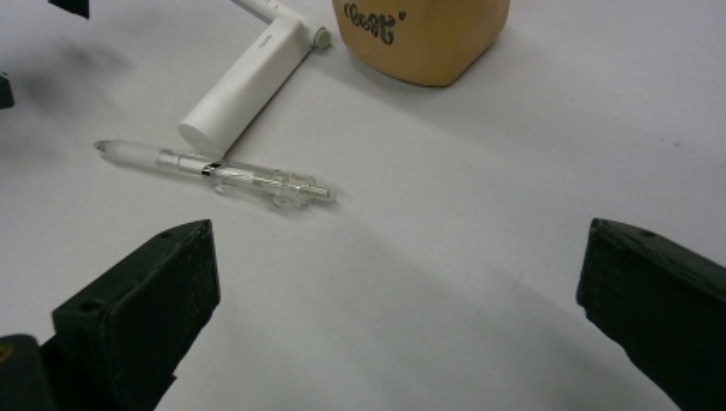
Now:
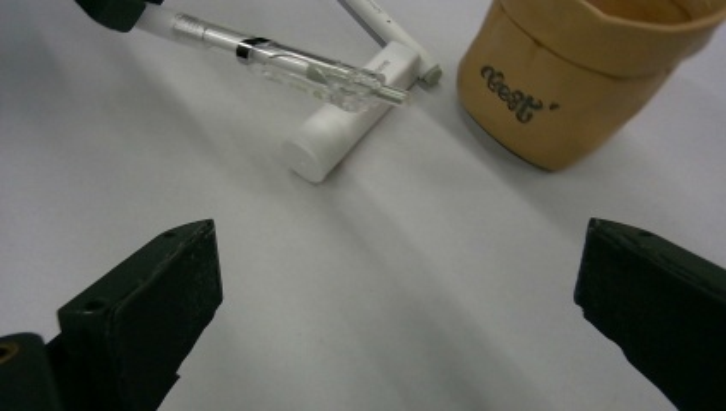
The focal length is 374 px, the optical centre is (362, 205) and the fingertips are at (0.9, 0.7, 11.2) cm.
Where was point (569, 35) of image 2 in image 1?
out of view
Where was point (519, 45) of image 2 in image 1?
out of view
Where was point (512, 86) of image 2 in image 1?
[365, 12]
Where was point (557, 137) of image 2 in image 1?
[424, 47]
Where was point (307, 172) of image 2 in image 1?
[206, 151]
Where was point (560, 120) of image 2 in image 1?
[415, 28]
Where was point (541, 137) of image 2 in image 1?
[411, 53]
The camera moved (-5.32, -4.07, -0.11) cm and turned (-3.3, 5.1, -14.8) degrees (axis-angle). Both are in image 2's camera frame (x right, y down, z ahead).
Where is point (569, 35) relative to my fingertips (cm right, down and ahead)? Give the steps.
Same point in image 1: out of view, so can't triangulate
Depth ≈ 12.8 cm
Right of the camera = (x - centre x) · depth / focal length = (569 - 362) · 12.8 / 374 = 7.1 cm
Down from the camera = (y - centre y) · depth / focal length = (35 - 205) · 12.8 / 374 = -5.8 cm
From the fingertips = (right, down, depth) - fingertips = (7.1, -5.8, 12.8) - (0.9, 0.7, 11.2) = (6.2, -6.5, 1.6) cm
If I closed now, would that point be between the fingertips? no
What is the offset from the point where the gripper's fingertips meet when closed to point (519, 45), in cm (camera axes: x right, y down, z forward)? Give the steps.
Same point in image 1: out of view, so can't triangulate
Depth ≈ 14.5 cm
Right of the camera = (x - centre x) · depth / focal length = (519 - 362) · 14.5 / 374 = 6.1 cm
Down from the camera = (y - centre y) · depth / focal length = (45 - 205) · 14.5 / 374 = -6.2 cm
From the fingertips = (right, down, depth) - fingertips = (6.1, -6.2, 14.5) - (0.9, 0.7, 11.2) = (5.2, -6.9, 3.3) cm
If I closed now, would that point be between the fingertips? no
